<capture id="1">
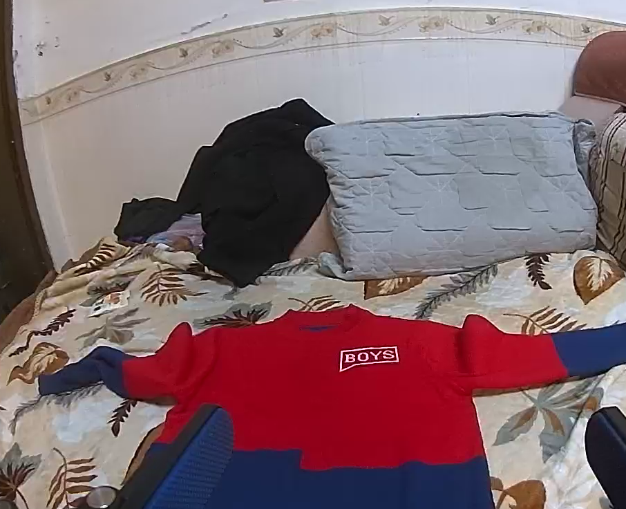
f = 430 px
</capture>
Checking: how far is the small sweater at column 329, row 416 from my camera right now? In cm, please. around 49.4 centimetres
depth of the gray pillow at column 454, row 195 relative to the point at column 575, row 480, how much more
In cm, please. around 48.1 centimetres
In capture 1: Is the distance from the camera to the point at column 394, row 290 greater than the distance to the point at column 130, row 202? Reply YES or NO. NO
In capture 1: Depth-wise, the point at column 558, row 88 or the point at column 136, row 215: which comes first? the point at column 558, row 88
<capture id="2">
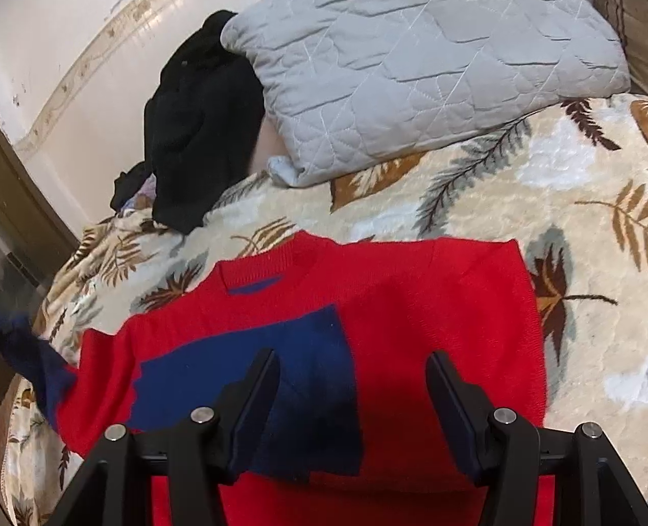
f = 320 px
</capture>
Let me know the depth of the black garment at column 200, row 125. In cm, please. around 48.0 centimetres
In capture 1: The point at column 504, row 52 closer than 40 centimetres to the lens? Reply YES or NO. NO
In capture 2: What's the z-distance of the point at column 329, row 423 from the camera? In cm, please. around 16.9 centimetres
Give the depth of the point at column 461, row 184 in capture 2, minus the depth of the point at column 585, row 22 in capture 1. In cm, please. -63.7 centimetres
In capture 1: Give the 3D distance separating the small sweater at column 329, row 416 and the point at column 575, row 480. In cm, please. around 29.6 centimetres
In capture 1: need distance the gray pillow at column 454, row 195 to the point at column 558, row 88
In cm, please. around 60.3 centimetres
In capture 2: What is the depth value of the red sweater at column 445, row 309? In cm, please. around 18.8 centimetres
